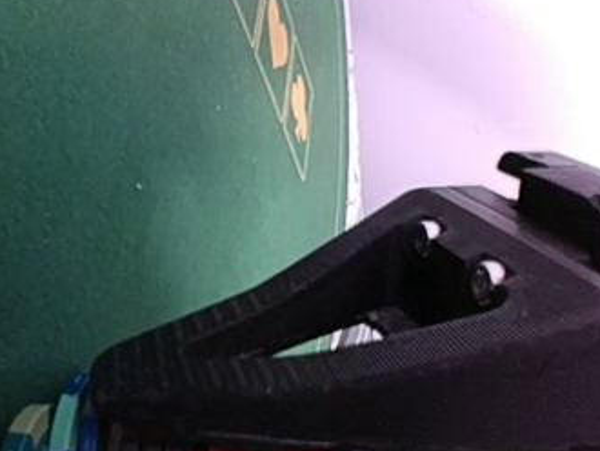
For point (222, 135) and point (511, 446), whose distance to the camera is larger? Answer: point (222, 135)
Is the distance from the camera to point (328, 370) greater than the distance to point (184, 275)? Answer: no
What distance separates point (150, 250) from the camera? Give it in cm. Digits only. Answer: 13.6
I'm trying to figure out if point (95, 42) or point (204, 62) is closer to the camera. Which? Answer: point (95, 42)
